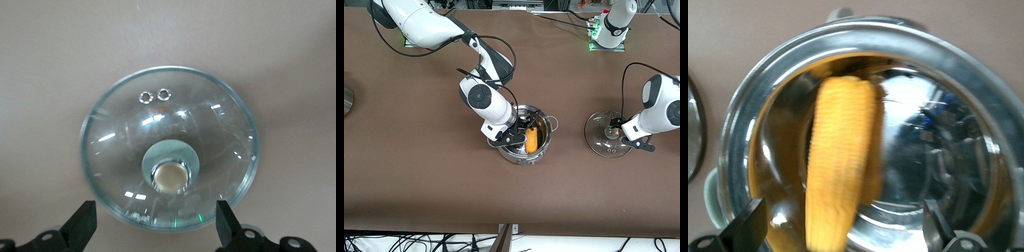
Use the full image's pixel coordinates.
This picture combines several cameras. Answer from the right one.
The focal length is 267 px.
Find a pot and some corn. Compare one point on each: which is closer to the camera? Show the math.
Pot: at (972, 80), depth ≈ 16.3 cm
Corn: at (839, 170), depth ≈ 21.9 cm
Comparison: 16.3 < 21.9
Answer: pot
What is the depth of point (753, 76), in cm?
20.3
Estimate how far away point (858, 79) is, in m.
0.222
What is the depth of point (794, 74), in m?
0.202
